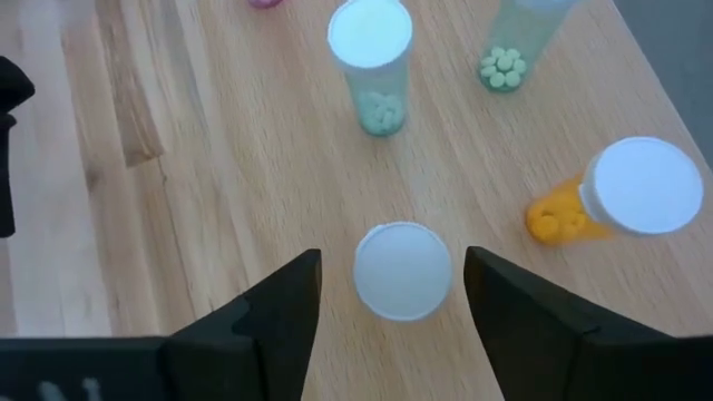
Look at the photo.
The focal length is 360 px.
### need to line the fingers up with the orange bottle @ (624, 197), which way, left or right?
Right

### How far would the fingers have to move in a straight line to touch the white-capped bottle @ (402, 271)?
0.013 m

